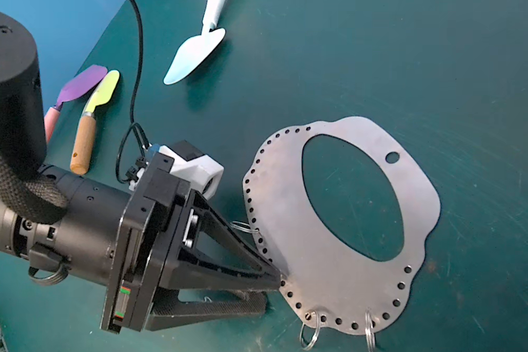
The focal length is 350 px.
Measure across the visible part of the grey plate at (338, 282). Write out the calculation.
Actual span ≈ 15.8 cm
Edge pixels: (298, 126), (397, 317)
Apparent span = √((397 - 298)² + (317 - 126)²) = 215 px
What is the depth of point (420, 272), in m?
0.201
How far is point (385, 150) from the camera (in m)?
0.244
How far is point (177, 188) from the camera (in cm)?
20.8
